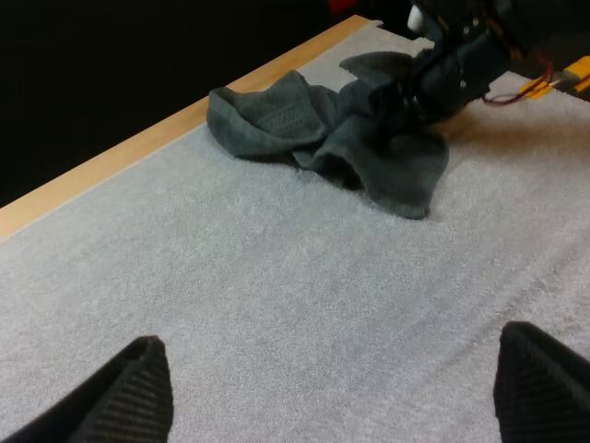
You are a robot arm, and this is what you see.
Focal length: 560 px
How far back from the lens is the surface at (84, 206) in inches?

25.0 inches

Need depth of the surface at (287, 348) from the camera. In inches, please.

19.0 inches

Is the separation between the surface at (67, 428) and the camera under 1.1 inches? (yes/no)

no

Depth of the surface at (537, 150) from the viewer in inches?

24.2 inches

I want to know how far the surface at (344, 138) is from the camera. In inches, please.

23.2 inches

Tell me the distance from the viewpoint to the surface at (409, 216). In inches, please.

22.3 inches

Where along the depth axis is the surface at (98, 284), counting from the camera in inches?

21.8 inches

